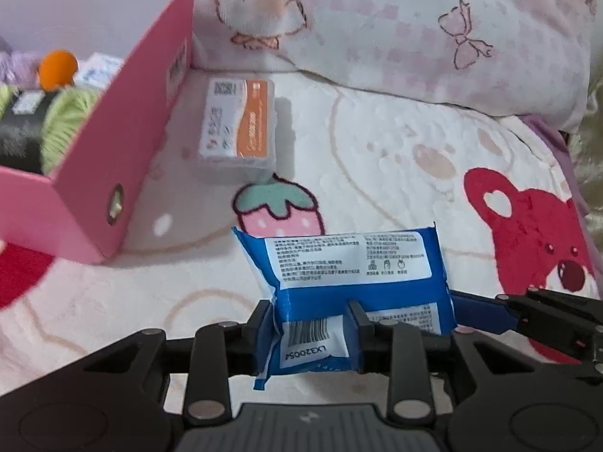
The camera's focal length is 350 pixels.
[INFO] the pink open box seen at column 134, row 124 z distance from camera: 190 millimeters.
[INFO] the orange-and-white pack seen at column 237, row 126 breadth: 55 millimeters.
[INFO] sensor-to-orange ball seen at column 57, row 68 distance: 228 millimeters.
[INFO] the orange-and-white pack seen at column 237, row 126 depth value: 245 millimeters.
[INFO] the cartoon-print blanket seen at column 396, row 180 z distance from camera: 292 millimeters.
